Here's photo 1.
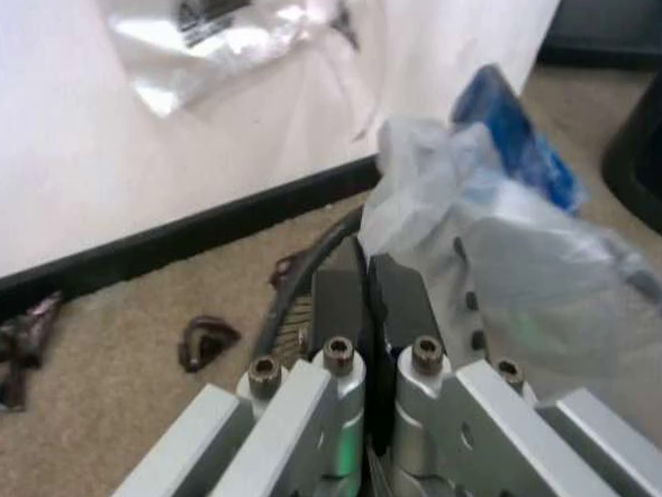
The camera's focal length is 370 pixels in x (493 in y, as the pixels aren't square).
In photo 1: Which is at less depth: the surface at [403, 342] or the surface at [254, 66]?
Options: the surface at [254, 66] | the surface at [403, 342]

the surface at [403, 342]

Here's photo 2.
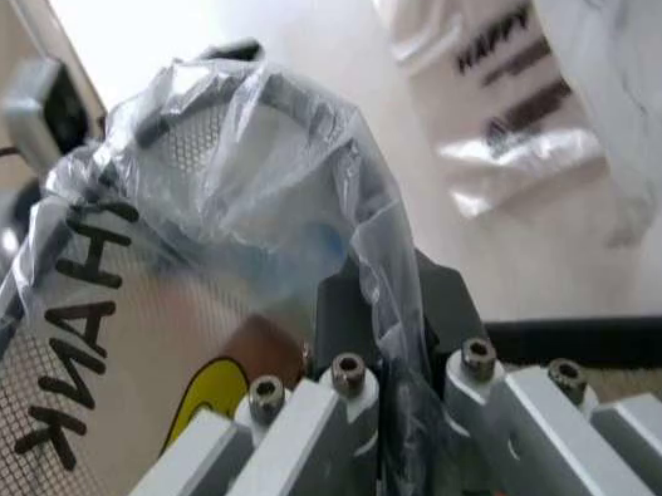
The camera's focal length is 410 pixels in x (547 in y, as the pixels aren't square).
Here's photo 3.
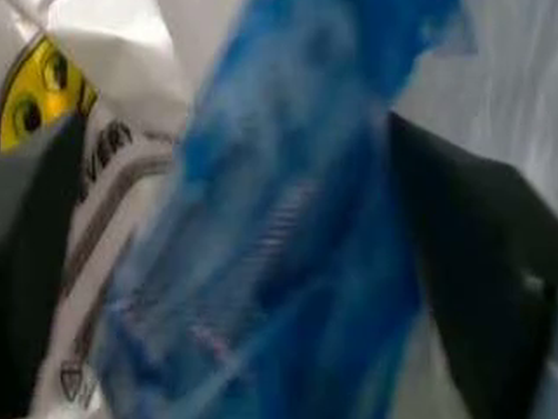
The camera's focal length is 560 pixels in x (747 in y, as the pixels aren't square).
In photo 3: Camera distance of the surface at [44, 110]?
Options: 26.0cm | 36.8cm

36.8cm

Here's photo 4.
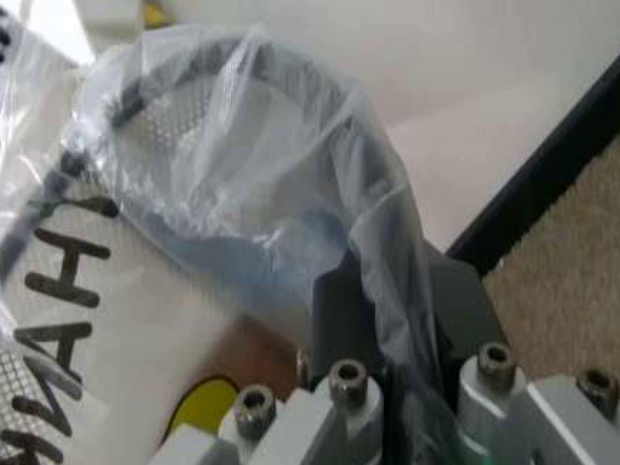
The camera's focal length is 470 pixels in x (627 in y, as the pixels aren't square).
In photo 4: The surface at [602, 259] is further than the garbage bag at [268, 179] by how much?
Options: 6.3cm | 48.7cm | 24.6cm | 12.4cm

24.6cm

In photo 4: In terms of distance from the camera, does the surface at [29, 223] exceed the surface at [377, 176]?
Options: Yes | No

Yes

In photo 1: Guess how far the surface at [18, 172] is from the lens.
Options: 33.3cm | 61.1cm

33.3cm

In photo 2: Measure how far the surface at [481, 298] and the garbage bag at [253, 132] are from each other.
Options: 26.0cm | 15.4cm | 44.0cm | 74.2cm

44.0cm

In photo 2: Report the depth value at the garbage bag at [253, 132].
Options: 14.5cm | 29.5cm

14.5cm

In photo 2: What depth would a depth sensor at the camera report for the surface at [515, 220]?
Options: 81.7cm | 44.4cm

44.4cm

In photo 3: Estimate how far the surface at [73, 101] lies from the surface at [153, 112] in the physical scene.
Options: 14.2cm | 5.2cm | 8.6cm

8.6cm

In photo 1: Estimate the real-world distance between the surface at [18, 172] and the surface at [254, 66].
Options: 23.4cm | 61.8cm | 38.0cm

23.4cm

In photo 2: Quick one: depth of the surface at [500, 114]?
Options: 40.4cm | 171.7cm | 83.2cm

40.4cm

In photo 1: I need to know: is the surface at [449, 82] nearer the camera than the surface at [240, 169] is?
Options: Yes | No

No

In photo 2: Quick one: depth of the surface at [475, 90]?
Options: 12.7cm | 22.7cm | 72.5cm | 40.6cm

40.6cm

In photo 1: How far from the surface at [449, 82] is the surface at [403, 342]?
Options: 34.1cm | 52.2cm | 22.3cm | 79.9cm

52.2cm

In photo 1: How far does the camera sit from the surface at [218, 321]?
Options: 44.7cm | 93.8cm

44.7cm

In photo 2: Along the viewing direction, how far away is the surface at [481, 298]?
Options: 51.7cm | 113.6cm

51.7cm

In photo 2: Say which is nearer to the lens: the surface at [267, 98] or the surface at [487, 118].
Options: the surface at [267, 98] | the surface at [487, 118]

the surface at [267, 98]

